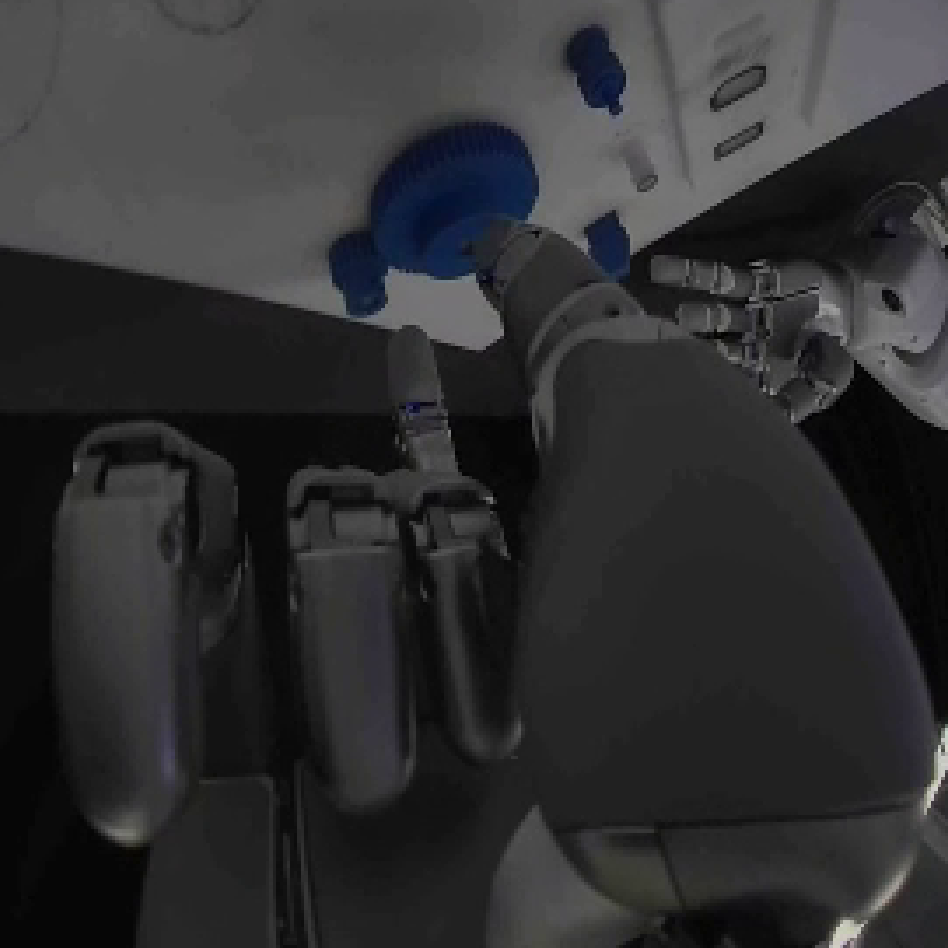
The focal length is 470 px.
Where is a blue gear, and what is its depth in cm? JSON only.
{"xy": [449, 187], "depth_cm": 14.3}
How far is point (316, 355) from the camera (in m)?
0.24
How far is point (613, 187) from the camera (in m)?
0.21
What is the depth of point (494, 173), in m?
0.15
